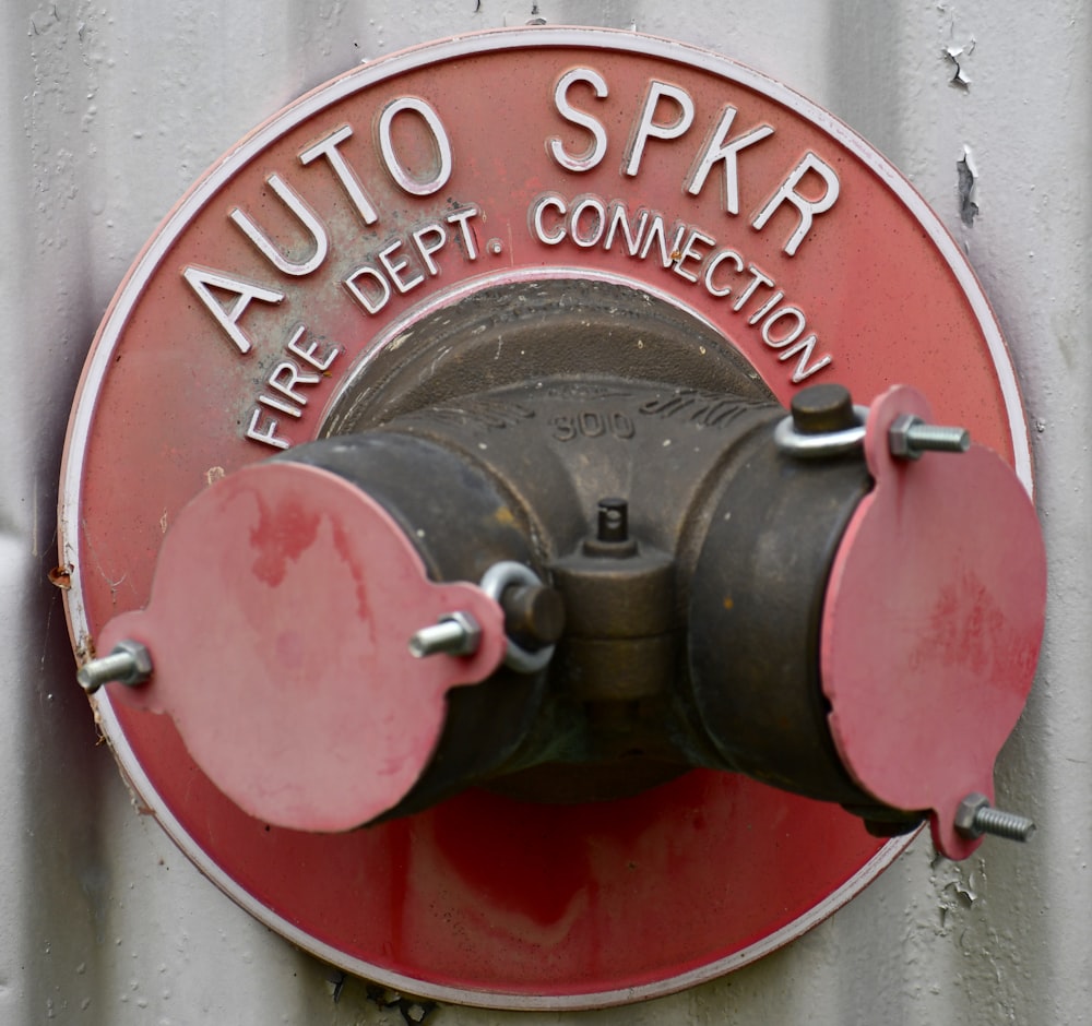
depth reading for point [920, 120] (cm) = 64.6
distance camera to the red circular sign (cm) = 62.1
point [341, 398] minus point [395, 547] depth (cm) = 15.6
